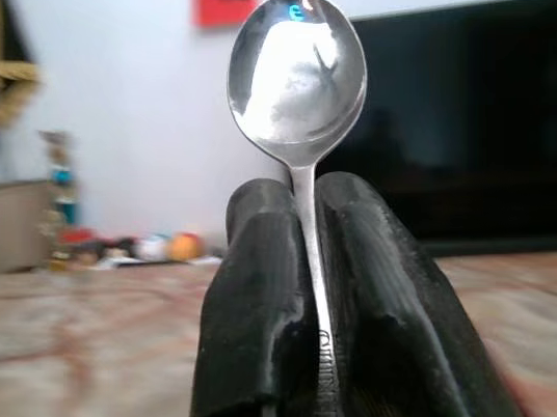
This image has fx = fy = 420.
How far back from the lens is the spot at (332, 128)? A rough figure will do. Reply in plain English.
Depth: 114 millimeters.
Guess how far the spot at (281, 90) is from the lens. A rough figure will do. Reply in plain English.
Roughly 112 millimeters.
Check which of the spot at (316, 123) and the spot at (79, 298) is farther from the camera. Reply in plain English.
The spot at (79, 298) is the farther one.
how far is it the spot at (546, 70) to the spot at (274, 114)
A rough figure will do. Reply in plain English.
Roughly 1010 millimeters in a straight line.
